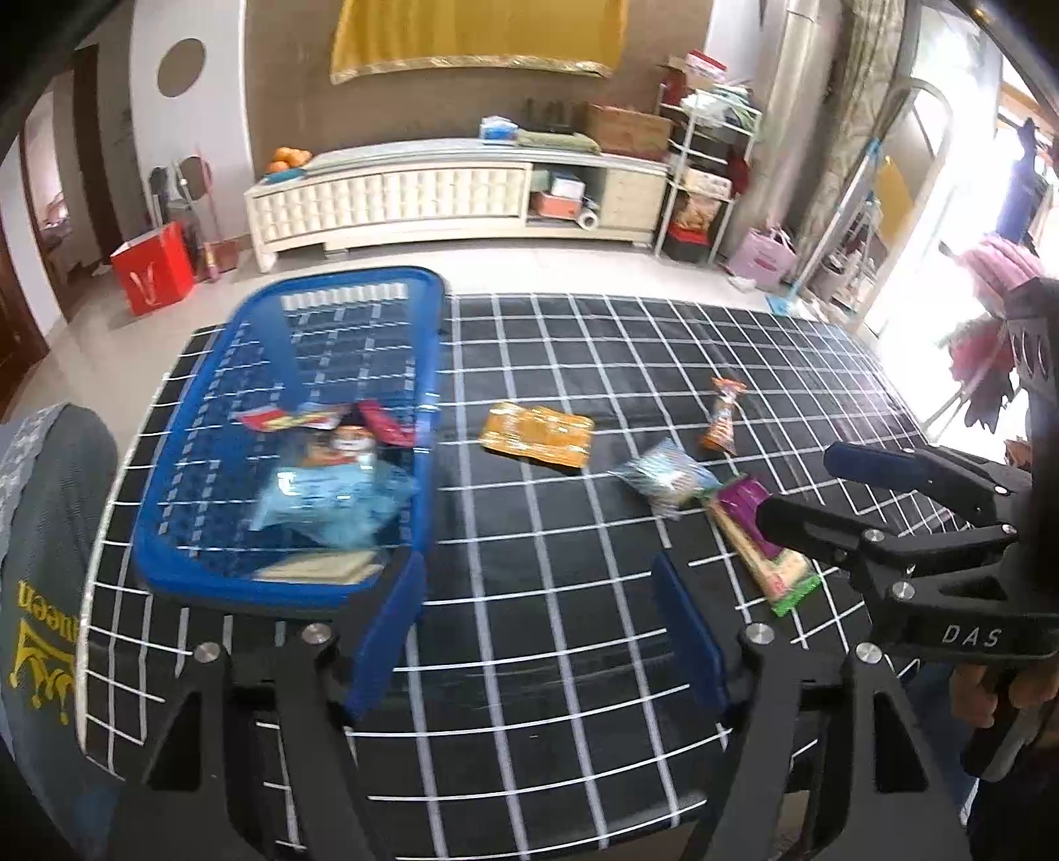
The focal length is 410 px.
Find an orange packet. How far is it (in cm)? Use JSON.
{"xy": [546, 434], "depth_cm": 35.3}
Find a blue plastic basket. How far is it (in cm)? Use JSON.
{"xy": [343, 336], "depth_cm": 32.5}
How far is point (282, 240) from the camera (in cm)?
123.6
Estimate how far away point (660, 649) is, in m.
0.251
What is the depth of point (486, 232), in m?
1.448
